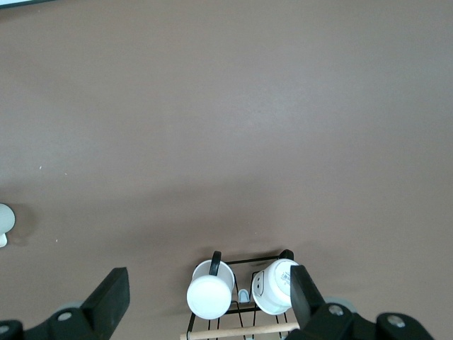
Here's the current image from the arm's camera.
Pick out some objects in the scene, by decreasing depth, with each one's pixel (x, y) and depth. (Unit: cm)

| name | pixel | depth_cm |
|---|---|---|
| black wire dish rack | [236, 307] | 67.1 |
| white mug | [209, 291] | 51.0 |
| white mug | [270, 286] | 50.9 |

